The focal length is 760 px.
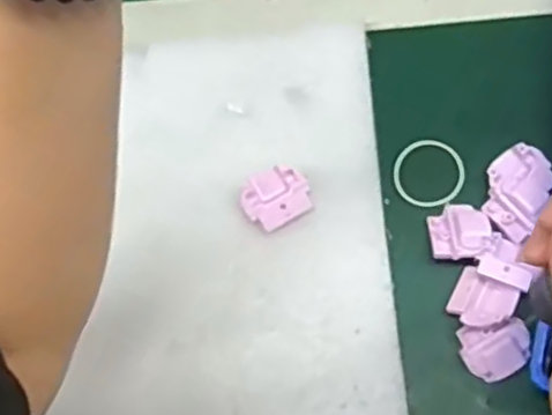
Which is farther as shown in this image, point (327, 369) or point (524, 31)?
point (524, 31)

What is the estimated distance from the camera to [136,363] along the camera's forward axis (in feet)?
1.448

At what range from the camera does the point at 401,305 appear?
429mm

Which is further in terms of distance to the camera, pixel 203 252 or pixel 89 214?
pixel 203 252

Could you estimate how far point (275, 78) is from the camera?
1.601 feet

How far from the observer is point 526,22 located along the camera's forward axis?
1.579 ft

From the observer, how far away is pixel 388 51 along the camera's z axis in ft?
1.613

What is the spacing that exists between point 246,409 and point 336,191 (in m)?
0.133

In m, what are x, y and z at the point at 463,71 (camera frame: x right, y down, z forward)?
(0.122, -0.089, 0.480)

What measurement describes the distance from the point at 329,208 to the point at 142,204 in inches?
4.19

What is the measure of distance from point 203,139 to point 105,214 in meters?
0.136

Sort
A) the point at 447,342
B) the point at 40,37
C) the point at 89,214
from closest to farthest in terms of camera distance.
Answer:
1. the point at 40,37
2. the point at 89,214
3. the point at 447,342

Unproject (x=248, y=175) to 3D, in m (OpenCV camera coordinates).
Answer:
(-0.014, -0.019, 0.462)

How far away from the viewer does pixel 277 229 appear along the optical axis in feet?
1.482

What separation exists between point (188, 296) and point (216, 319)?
2.1cm

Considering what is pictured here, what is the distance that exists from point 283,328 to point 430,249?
9.4 centimetres

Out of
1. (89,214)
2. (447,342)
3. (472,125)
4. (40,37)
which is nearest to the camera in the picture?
(40,37)

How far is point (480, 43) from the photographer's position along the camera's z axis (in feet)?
1.592

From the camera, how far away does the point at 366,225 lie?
45.0 centimetres

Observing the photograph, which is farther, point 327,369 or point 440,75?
point 440,75

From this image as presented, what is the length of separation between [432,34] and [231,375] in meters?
0.249

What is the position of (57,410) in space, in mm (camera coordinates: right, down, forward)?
(-110, 106, 435)

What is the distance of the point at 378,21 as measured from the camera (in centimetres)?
50.1
